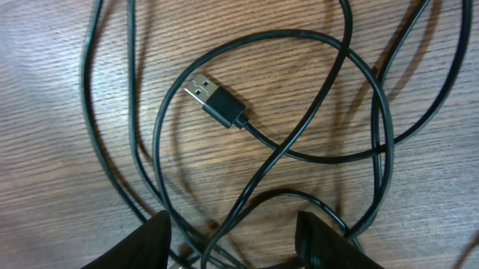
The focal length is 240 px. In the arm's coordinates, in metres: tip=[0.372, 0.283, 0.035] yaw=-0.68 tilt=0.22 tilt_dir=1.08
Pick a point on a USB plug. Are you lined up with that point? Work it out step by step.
USB plug: pixel (223, 107)
Going straight down, the gripper lands at: (240, 178)
Gap right in the image ≈ -0.008 m
Gap up in the image ≈ 0.041 m
Image right, in the arm's axes = (cos(yaw), sin(yaw)) = (cos(-0.68), sin(-0.68)) = (0.778, -0.629)
Image up, in the arm's axes = (-sin(yaw), cos(yaw)) = (0.629, 0.778)
Move = gap right · image right + gap up · image up = -0.008 · (0.778, -0.629) + 0.041 · (0.629, 0.778) = (0.020, 0.037) m
Goal = tip + move = (0.372, 0.283) + (0.020, 0.037) = (0.392, 0.320) m
Distance to move = √(0.020² + 0.037²) = 0.042 m
Lined up (within 0.02 m)? 0.042 ≥ 0.02, so no
